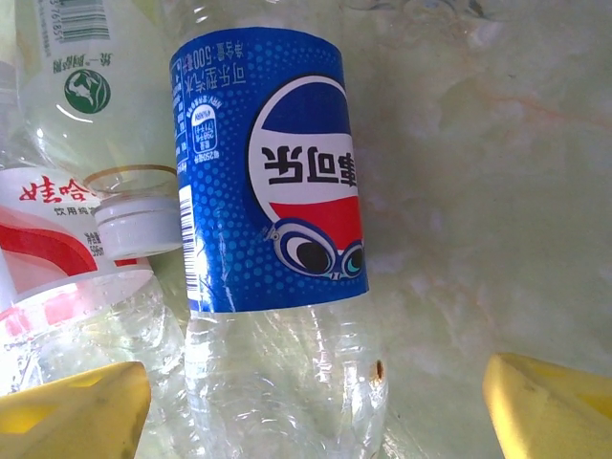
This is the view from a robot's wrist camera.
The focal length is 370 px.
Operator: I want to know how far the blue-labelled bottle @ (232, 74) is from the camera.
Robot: It's roughly 9.9 centimeters from the lens.
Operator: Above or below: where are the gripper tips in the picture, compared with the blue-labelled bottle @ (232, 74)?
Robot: In the picture, the gripper tips are below the blue-labelled bottle @ (232, 74).
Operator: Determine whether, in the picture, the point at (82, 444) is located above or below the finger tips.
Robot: The point at (82, 444) appears below the finger tips in the picture.
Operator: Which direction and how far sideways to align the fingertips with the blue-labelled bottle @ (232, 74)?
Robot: About 2.2 centimeters left, I think.
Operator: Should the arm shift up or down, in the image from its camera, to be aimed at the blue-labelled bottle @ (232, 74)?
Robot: Needs to go up.
